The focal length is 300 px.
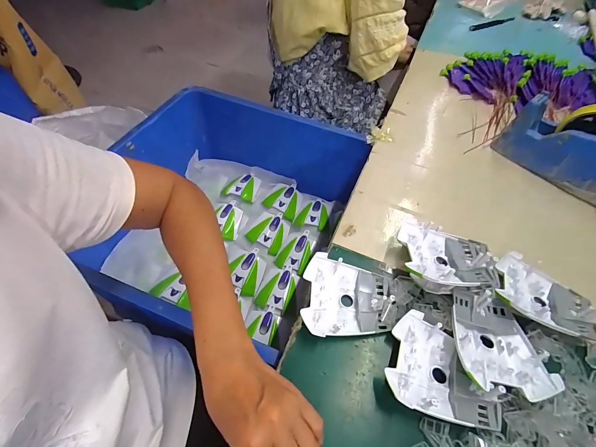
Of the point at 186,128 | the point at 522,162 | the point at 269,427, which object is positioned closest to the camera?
the point at 269,427

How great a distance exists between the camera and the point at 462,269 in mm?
374

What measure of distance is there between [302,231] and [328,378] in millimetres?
438

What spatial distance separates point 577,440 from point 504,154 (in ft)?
1.38

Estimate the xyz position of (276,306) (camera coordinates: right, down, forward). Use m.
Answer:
(-0.045, 0.172, 0.620)

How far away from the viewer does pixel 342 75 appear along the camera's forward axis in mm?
718

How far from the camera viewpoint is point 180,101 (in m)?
0.71

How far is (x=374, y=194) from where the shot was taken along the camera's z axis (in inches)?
18.52

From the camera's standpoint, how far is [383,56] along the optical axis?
616 mm

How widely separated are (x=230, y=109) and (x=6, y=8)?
4.479ft

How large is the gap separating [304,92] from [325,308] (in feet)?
1.78

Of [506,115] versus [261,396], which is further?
[506,115]

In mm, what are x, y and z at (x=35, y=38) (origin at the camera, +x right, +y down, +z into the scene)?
(-1241, -874, 1409)

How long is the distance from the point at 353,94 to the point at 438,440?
699 mm

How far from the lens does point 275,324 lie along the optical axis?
589mm

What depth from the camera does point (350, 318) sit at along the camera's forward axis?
1.180ft

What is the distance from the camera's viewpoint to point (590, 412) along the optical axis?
0.992 feet

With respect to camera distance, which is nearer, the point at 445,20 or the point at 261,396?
the point at 261,396

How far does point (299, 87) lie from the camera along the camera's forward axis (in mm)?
711

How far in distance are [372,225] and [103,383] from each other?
1.249 feet

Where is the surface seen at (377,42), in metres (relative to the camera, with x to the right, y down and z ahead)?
(0.161, -0.367, 0.603)

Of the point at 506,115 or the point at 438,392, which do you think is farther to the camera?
the point at 506,115

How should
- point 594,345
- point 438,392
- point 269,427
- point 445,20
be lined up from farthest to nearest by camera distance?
1. point 445,20
2. point 594,345
3. point 438,392
4. point 269,427
